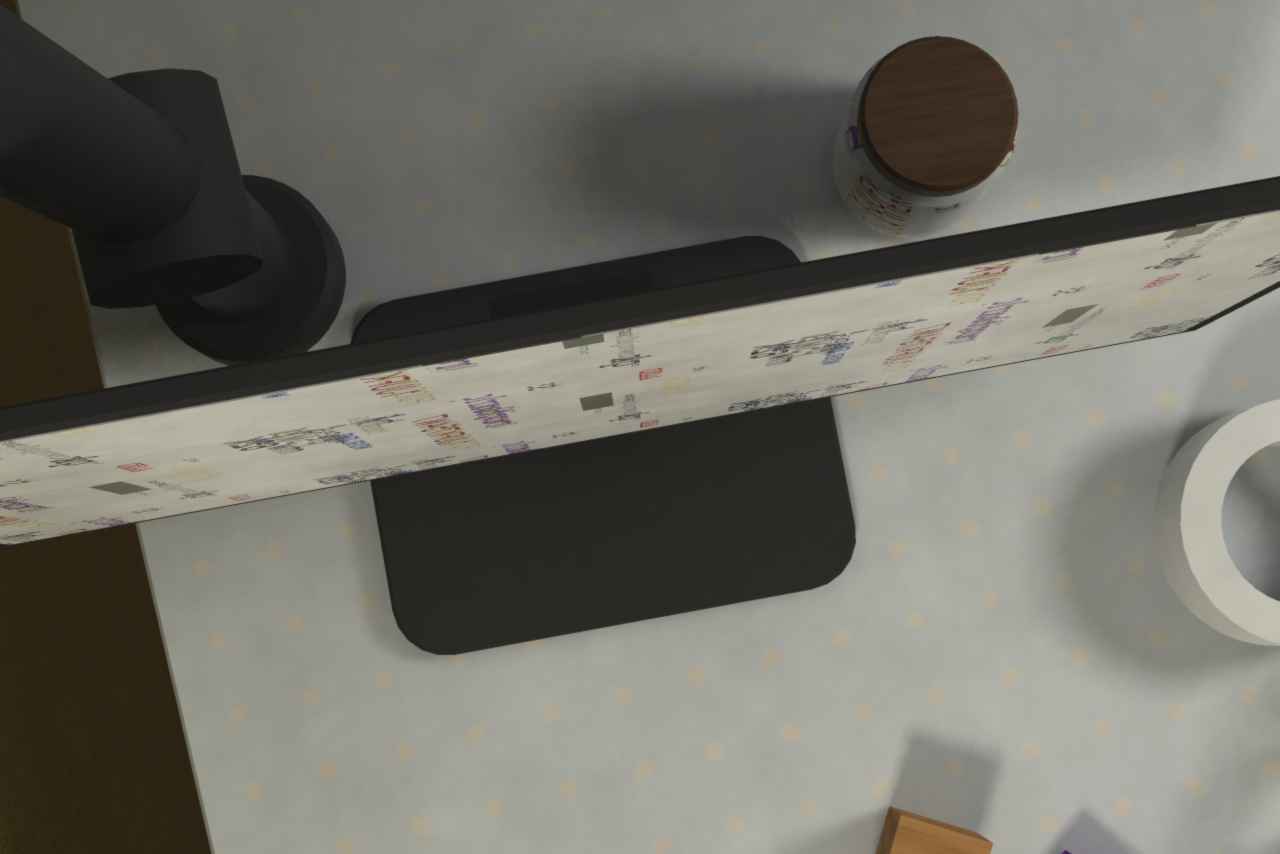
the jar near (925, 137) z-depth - 33.5 inches
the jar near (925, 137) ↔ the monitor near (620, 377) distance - 10.3 inches
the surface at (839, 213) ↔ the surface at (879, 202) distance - 2.3 inches
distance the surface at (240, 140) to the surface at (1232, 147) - 18.8 inches
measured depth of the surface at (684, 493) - 36.5 inches
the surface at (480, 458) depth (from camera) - 33.4 inches
